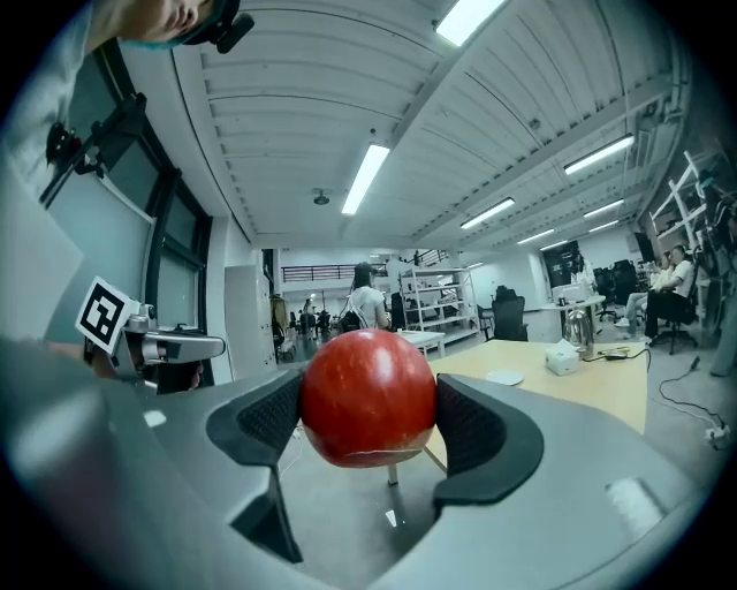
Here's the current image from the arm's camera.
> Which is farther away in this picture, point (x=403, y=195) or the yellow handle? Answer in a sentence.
The camera can't see the yellow handle from here.
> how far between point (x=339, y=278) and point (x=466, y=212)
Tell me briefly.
Estimated: 365 centimetres.
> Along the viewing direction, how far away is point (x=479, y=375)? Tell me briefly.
Close to 69 centimetres.
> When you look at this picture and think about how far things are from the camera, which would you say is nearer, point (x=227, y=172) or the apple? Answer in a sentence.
The nearer one is the apple.
